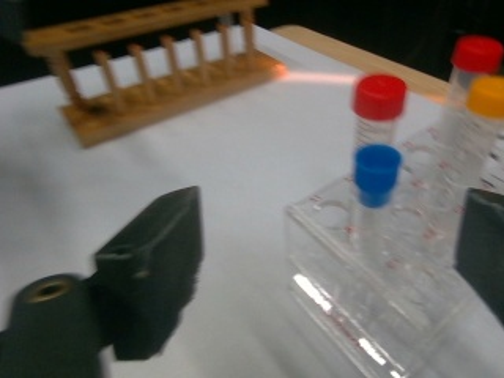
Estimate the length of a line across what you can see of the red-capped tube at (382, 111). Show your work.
Actual span ≈ 1.9 cm
Opposite edges: (355, 111), (403, 111)
Apparent span = 403 - 355 = 48 px
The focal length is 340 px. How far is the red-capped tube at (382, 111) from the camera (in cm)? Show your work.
Distance from the camera = focal length · actual span / apparent span = 340 · 1.9 / 48 = 13.5 cm
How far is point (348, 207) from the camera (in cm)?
16.6
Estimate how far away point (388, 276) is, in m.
0.136
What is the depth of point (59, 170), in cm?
29.1
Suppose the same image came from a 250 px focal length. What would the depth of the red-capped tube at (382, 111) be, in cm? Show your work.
Distance from the camera = focal length · actual span / apparent span = 250 · 1.9 / 48 = 9.9 cm
